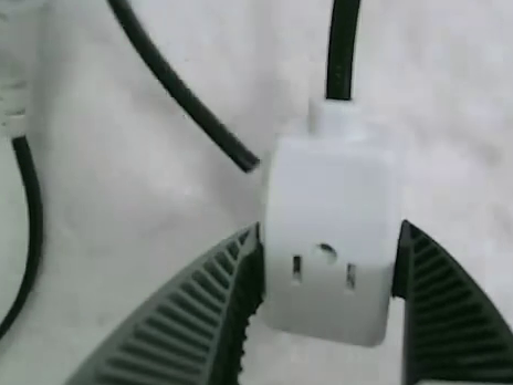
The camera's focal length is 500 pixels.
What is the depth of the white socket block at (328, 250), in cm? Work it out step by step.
Real span ≈ 5.1 cm
Endpoints: (323, 338), (339, 102)
Span in the image = sqrt((339 - 323)^2 + (338 - 102)^2) = 237 px
Distance from the camera = focal length * real span / span in the image = 500 * 5.1 / 237 = 10.8 cm
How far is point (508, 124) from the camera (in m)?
0.13
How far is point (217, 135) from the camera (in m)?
0.13
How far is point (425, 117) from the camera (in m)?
0.13
